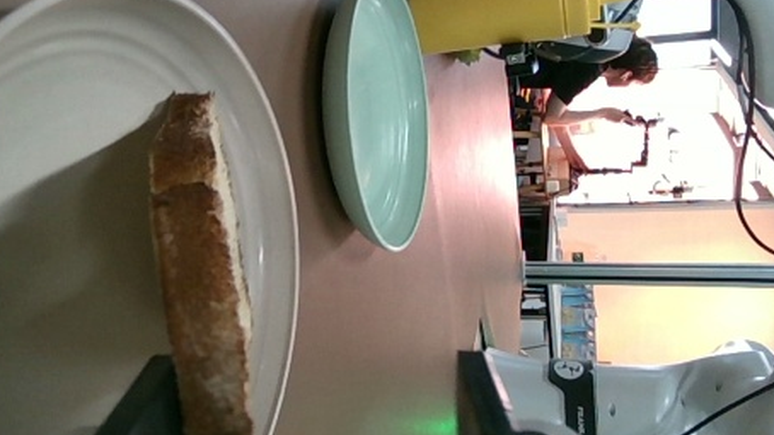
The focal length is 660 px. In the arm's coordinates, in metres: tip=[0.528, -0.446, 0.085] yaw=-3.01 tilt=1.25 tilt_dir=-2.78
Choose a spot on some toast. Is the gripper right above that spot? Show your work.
Toast: pixel (198, 278)
Going straight down, the gripper lands at: (52, 362)
Gap right in the picture: about -0.037 m, ignoring height (the point only appears right of the landing spot because of the viewpoint)
Gap up in the picture: about 0.028 m
Picture right, in the arm's axes = (cos(yaw), sin(yaw)) = (cos(-3.01), sin(-3.01)) = (-0.991, -0.131)
Picture up, in the arm's axes = (-sin(yaw), cos(yaw)) = (0.131, -0.991)
Move = gap right * picture right + gap up * picture up = -0.037 * (-0.991, -0.131) + 0.028 * (0.131, -0.991) = (0.040, -0.023) m
New position = tip + move = (0.528, -0.446) + (0.040, -0.023) = (0.568, -0.469) m
Length of the move = sqrt(0.040^2 + (-0.023)^2) = 0.046 m
Lined up (within 0.02 m)? 0.046 >= 0.02, so no
